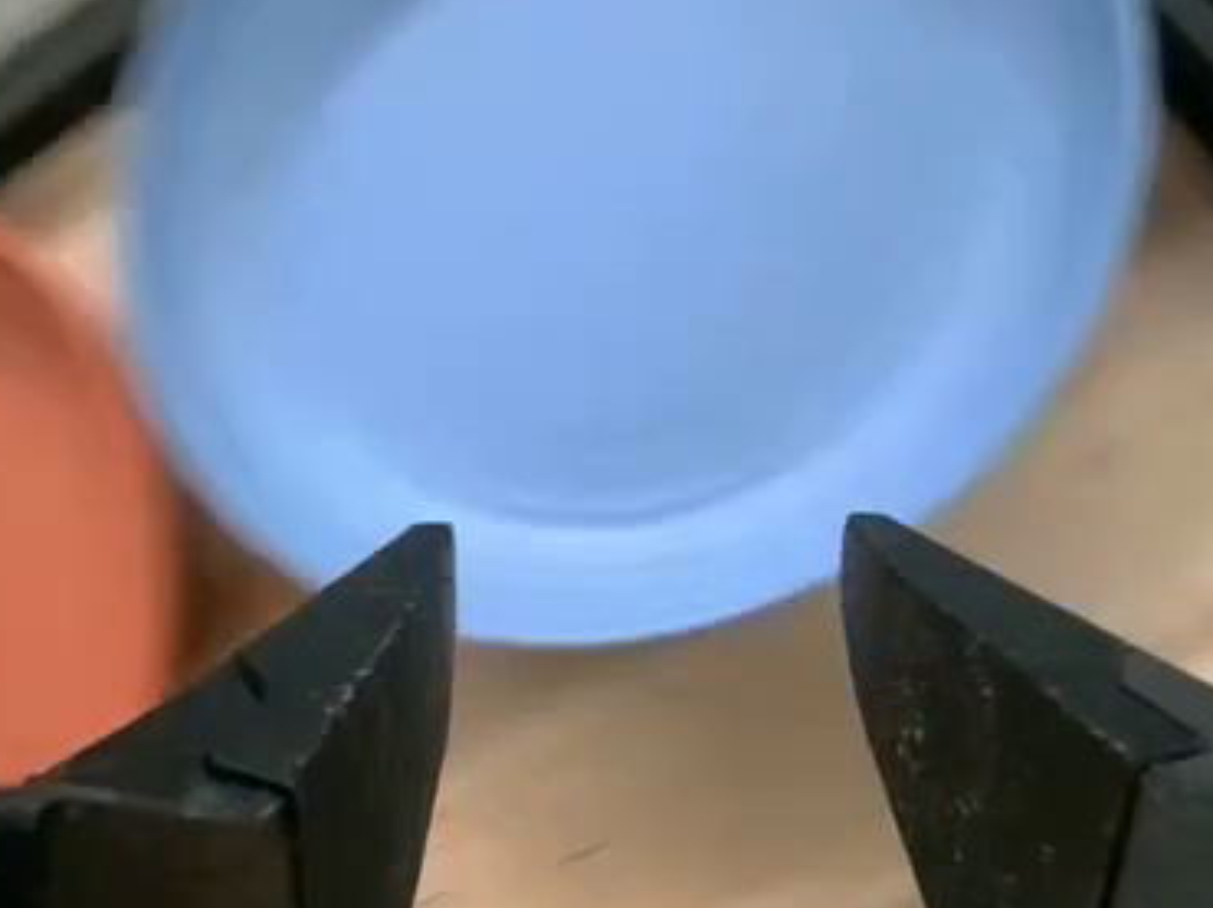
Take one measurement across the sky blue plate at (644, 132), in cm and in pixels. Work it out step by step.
Physical size ≈ 19.1 cm
Edge pixels: (129, 217), (1135, 217)
Apparent size = 1135 - 129 = 1006 px
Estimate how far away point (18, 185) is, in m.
0.281
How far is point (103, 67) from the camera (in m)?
0.272
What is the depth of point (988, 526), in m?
0.192
